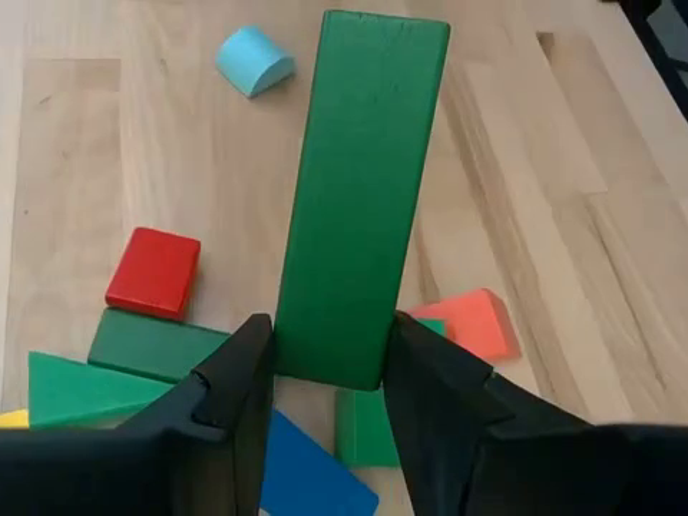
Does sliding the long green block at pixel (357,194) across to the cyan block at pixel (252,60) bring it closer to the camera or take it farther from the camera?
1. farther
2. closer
1
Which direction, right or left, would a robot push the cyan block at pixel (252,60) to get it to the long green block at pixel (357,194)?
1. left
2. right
2
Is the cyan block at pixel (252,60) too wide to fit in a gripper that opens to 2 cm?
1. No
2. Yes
2
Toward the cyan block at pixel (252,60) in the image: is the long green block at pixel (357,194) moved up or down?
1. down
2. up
2
